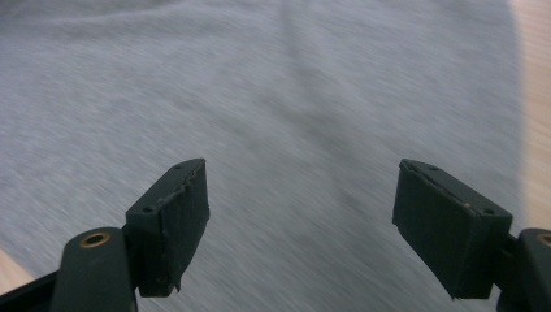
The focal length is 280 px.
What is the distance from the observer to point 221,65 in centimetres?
19.3

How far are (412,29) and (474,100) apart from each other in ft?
0.246

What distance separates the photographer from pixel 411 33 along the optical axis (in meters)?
0.206

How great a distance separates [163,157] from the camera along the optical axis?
0.158m

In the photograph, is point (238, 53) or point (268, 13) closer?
point (238, 53)

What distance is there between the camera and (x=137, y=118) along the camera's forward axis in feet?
0.582

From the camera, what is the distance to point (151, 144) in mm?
165

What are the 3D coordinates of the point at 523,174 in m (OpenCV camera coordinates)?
(0.124, 0.010, 0.140)

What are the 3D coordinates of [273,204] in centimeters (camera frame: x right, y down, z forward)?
(-0.1, 2.4, 13.9)

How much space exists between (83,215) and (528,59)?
280 mm

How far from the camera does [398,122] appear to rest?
161 millimetres

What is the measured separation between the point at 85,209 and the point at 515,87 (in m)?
0.254

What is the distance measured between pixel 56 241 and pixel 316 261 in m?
0.122

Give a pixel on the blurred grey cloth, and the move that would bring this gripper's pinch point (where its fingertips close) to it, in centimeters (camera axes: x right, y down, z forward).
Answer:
(293, 98), offset (0.2, -4.1, 5.8)

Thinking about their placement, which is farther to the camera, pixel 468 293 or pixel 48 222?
pixel 48 222

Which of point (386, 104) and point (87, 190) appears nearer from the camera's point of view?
point (87, 190)

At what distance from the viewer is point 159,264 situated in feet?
0.214

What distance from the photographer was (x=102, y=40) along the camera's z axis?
0.746ft
